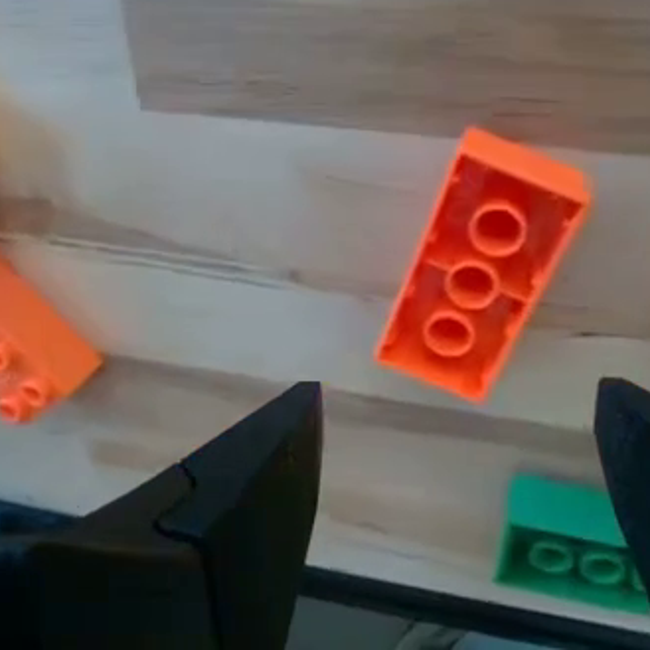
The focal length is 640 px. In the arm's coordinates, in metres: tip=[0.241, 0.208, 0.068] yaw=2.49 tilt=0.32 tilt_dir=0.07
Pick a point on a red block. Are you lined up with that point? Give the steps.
Red block: pixel (483, 265)
Going straight down, the gripper lands at: (500, 267)
Error right in the picture ≈ -0.004 m
Error up in the picture ≈ 0.001 m
Picture right, in the arm's axes = (cos(yaw), sin(yaw)) = (cos(2.49), sin(2.49)) = (-0.795, 0.606)
Picture up, in the arm's axes = (-sin(yaw), cos(yaw)) = (-0.606, -0.795)
Move = error right * picture right + error up * picture up = -0.004 * (-0.795, 0.606) + 0.001 * (-0.606, -0.795) = (0.003, -0.003) m
New position = tip + move = (0.241, 0.208) + (0.003, -0.003) = (0.244, 0.205) m
Length of the move = sqrt(0.003^2 + (-0.003)^2) = 0.004 m
Lined up (within 0.02 m)? 0.004 < 0.02, so yes
